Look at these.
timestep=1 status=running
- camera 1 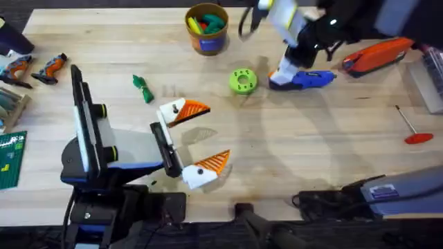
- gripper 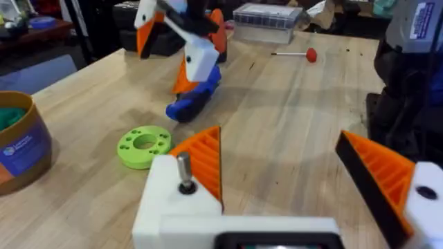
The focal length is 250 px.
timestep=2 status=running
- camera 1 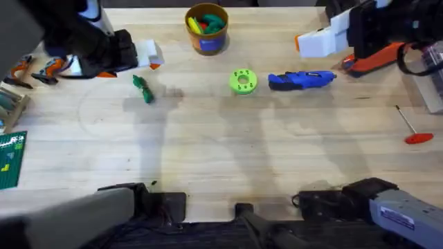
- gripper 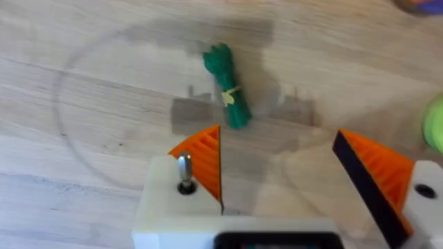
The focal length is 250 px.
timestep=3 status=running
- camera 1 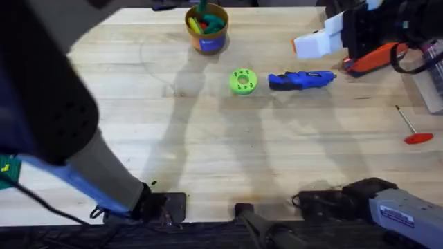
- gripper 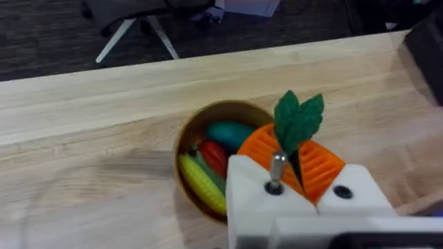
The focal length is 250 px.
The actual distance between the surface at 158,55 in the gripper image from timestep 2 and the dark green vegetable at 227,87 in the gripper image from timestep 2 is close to 0.09 m.
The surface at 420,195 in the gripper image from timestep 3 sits 0.42 m from the camera.
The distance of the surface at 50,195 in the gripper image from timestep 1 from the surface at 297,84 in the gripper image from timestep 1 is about 0.52 m.
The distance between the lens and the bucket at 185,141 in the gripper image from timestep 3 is 0.28 m.
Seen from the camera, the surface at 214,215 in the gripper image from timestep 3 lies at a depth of 0.27 m.
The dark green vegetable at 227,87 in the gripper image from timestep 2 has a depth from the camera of 0.29 m.
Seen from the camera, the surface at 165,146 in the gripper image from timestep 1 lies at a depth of 0.39 m.
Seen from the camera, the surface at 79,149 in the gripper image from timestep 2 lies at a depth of 0.31 m.
